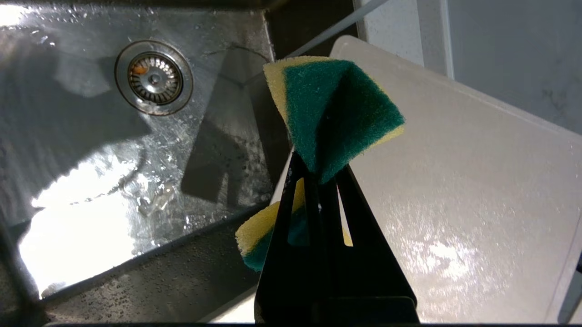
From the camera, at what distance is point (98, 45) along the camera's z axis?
43.3 cm

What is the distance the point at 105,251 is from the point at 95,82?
0.807 feet

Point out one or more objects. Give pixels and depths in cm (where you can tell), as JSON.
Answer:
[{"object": "wet board", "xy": [477, 181]}, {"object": "sink drain", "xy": [154, 77], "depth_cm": 48.0}, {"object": "sponge", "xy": [332, 109]}]

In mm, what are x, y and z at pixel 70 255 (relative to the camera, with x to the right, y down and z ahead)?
(-297, 117, 395)

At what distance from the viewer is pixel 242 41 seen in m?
0.566

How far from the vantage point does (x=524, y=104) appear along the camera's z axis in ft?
1.523

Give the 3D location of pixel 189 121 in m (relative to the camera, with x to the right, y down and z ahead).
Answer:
(-0.174, -0.081, 0.508)

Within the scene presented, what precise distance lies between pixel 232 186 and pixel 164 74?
0.221 metres

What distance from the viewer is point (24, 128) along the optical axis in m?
0.386

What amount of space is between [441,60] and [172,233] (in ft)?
1.815

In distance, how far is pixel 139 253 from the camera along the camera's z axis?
444 mm

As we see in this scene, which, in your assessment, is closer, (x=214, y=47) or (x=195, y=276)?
(x=195, y=276)

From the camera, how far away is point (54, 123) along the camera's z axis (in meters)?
0.403

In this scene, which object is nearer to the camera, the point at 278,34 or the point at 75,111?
the point at 75,111

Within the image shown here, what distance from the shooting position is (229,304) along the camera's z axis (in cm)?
32.0

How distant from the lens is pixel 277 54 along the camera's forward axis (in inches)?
22.99

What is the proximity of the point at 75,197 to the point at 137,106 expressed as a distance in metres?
0.161
